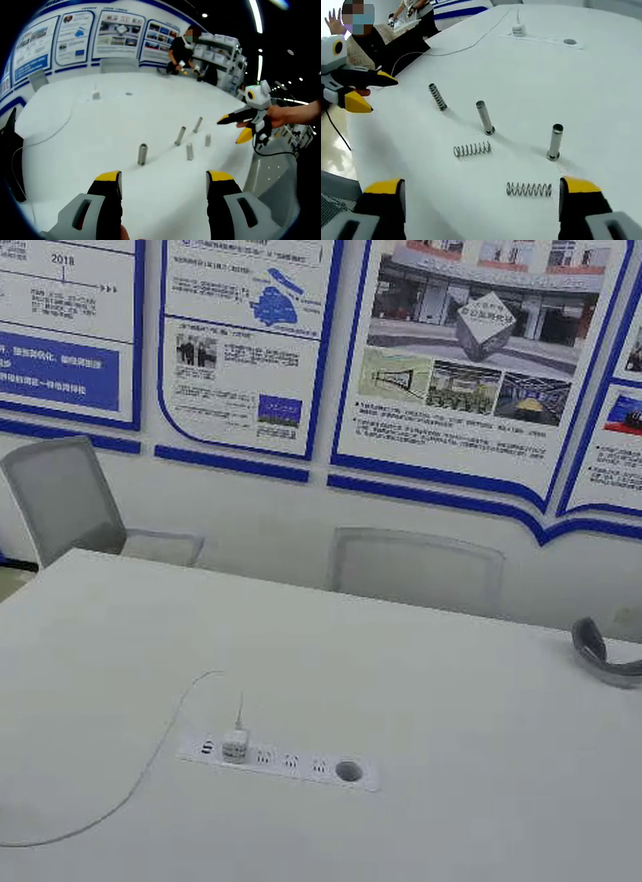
[request] Which sits in front relative to the camera, the spot at pixel x=583, y=176 or the spot at pixel x=494, y=145?
[reply] spot at pixel x=583, y=176
[request] Give the depth of the spot at pixel x=555, y=224 relative to the camera. (in millimeters)
[reply] 141
[request] Compute the depth of the spot at pixel x=544, y=72 in camera coordinates. (in millimeters)
[reply] 319
[request] In this picture, how far from the camera is the spot at pixel x=557, y=144, in millimeters?
[reply] 171
[request] The spot at pixel x=619, y=142 closer than 83 mm to the lens?
[reply] no
[request] How far is the spot at pixel x=494, y=145 to the spot at pixel x=557, y=144, in millimeters?
[reply] 93
[request] Need depth of the spot at pixel x=362, y=156 from the camera. (in millimeters)
[reply] 289
